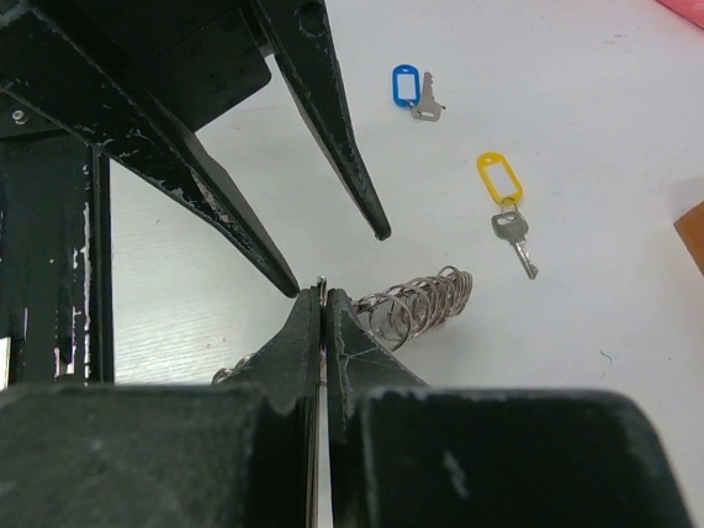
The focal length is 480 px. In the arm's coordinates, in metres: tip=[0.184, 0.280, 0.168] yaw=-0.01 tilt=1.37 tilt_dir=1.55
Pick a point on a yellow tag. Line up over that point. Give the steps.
Yellow tag: pixel (499, 179)
Spot straight below the gripper: (315, 393)
Offset right in the image: about 0.135 m
Offset up in the image: about 0.155 m
Image right, in the arm's axes = (cos(yaw), sin(yaw)) = (cos(-0.01), sin(-0.01)) = (1.000, -0.010)
Image up, in the arm's axes = (-sin(yaw), cos(yaw)) = (0.010, 1.000)
Move = offset right * image right + offset up * image up = 0.135 * (1.000, -0.010) + 0.155 * (0.010, 1.000) = (0.137, 0.154) m
New position = tip + move = (0.184, 0.280) + (0.137, 0.154) = (0.321, 0.434) m
Length of the move = sqrt(0.137^2 + 0.154^2) = 0.206 m
Lined up already (within 0.02 m)? 0.206 >= 0.02, so no
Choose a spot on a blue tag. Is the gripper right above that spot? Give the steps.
Blue tag: pixel (407, 93)
Spot straight below the gripper: (315, 393)
Offset right in the image: about 0.072 m
Offset up in the image: about 0.238 m
Image right, in the arm's axes = (cos(yaw), sin(yaw)) = (cos(-0.01), sin(-0.01)) = (1.000, -0.010)
Image up, in the arm's axes = (-sin(yaw), cos(yaw)) = (0.010, 1.000)
Move = offset right * image right + offset up * image up = 0.072 * (1.000, -0.010) + 0.238 * (0.010, 1.000) = (0.074, 0.237) m
New position = tip + move = (0.184, 0.280) + (0.074, 0.237) = (0.258, 0.517) m
Length of the move = sqrt(0.074^2 + 0.237^2) = 0.248 m
Lined up (within 0.02 m)? 0.248 >= 0.02, so no
